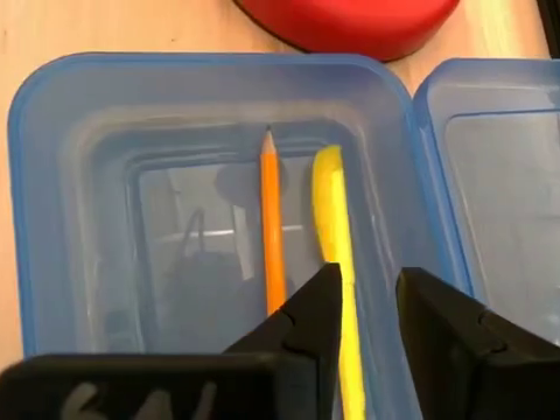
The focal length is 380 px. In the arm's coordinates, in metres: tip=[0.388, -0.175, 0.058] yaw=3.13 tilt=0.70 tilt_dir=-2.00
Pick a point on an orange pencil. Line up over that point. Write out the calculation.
Orange pencil: at (271, 222)
Spot straight below the gripper: (311, 289)
Offset right in the picture ≈ -0.019 m
Offset up in the picture ≈ 0.027 m
Picture right, in the arm's axes = (cos(yaw), sin(yaw)) = (cos(3.13), sin(3.13)) = (-1.000, 0.012)
Picture up, in the arm's axes = (-sin(yaw), cos(yaw)) = (-0.012, -1.000)
Move = offset right × picture right + offset up × picture up = -0.019 × (-1.000, 0.012) + 0.027 × (-0.012, -1.000) = (0.019, -0.027) m
New position = tip + move = (0.388, -0.175) + (0.019, -0.027) = (0.407, -0.202) m
Distance to move = √(0.019² + (-0.027)²) = 0.033 m
Lined up to begin with (within 0.02 m)? 0.033 ≥ 0.02, so no
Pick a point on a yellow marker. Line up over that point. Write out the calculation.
Yellow marker: at (335, 233)
Spot straight below the gripper: (311, 289)
Offset right in the picture ≈ 0.008 m
Offset up in the picture ≈ 0.023 m
Picture right, in the arm's axes = (cos(yaw), sin(yaw)) = (cos(3.13), sin(3.13)) = (-1.000, 0.012)
Picture up, in the arm's axes = (-sin(yaw), cos(yaw)) = (-0.012, -1.000)
Move = offset right × picture right + offset up × picture up = 0.008 × (-1.000, 0.012) + 0.023 × (-0.012, -1.000) = (-0.008, -0.023) m
New position = tip + move = (0.388, -0.175) + (-0.008, -0.023) = (0.380, -0.198) m
Distance to move = √((-0.008)² + (-0.023)²) = 0.024 m
Lined up to begin with (within 0.02 m)? 0.024 ≥ 0.02, so no
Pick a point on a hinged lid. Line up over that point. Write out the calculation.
Hinged lid: at (540, 210)
Spot straight below the gripper: (311, 289)
Offset right in the picture ≈ 0.132 m
Offset up in the picture ≈ 0.046 m
Picture right, in the arm's axes = (cos(yaw), sin(yaw)) = (cos(3.13), sin(3.13)) = (-1.000, 0.012)
Picture up, in the arm's axes = (-sin(yaw), cos(yaw)) = (-0.012, -1.000)
Move = offset right × picture right + offset up × picture up = 0.132 × (-1.000, 0.012) + 0.046 × (-0.012, -1.000) = (-0.133, -0.044) m
New position = tip + move = (0.388, -0.175) + (-0.133, -0.044) = (0.255, -0.219) m
Distance to move = √((-0.133)² + (-0.044)²) = 0.140 m
Lined up to begin with (within 0.02 m)? 0.140 ≥ 0.02, so no
